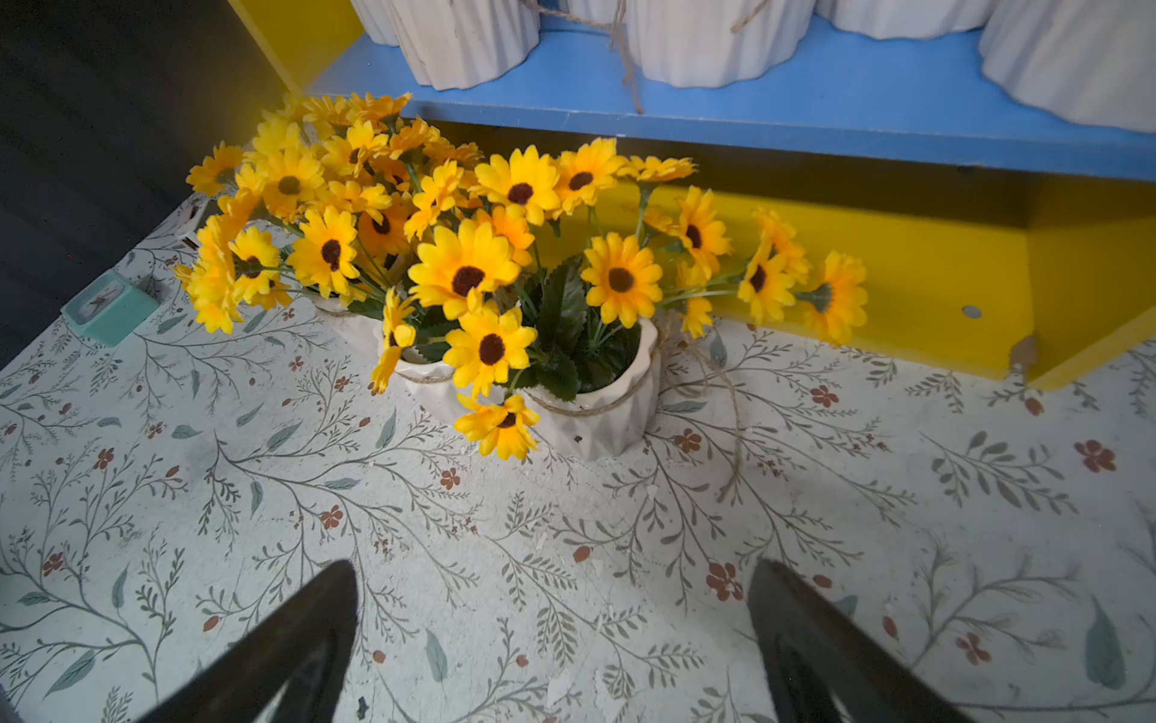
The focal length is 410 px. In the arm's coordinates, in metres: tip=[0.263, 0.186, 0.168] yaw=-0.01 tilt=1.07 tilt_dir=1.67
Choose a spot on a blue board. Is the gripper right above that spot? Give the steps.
Blue board: pixel (873, 99)
Going straight down, the gripper lands at: (616, 622)
Error right in the picture: about 0.136 m
Error up in the picture: about 0.178 m
Picture right, in the arm's axes = (cos(yaw), sin(yaw)) = (cos(-0.01), sin(-0.01)) = (1.000, -0.010)
Picture up, in the arm's axes = (-sin(yaw), cos(yaw)) = (0.010, 1.000)
Move = error right * picture right + error up * picture up = 0.136 * (1.000, -0.010) + 0.178 * (0.010, 1.000) = (0.138, 0.177) m
Target = tip + move = (0.263, 0.186) + (0.138, 0.177) = (0.401, 0.363) m
Length of the move = sqrt(0.138^2 + 0.177^2) = 0.224 m
Lined up (within 0.02 m)? 0.224 >= 0.02, so no
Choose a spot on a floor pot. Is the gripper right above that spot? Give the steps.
Floor pot: pixel (688, 51)
Going straight down, the gripper lands at: (616, 622)
Error right in the picture: about 0.061 m
Error up in the picture: about 0.212 m
Picture right, in the arm's axes = (cos(yaw), sin(yaw)) = (cos(-0.01), sin(-0.01)) = (1.000, -0.010)
Picture up, in the arm's axes = (-sin(yaw), cos(yaw)) = (0.010, 1.000)
Move = error right * picture right + error up * picture up = 0.061 * (1.000, -0.010) + 0.212 * (0.010, 1.000) = (0.063, 0.211) m
Target = tip + move = (0.263, 0.186) + (0.063, 0.211) = (0.326, 0.397) m
Length of the move = sqrt(0.063^2 + 0.211^2) = 0.220 m
Lined up (within 0.02 m)? 0.220 >= 0.02, so no
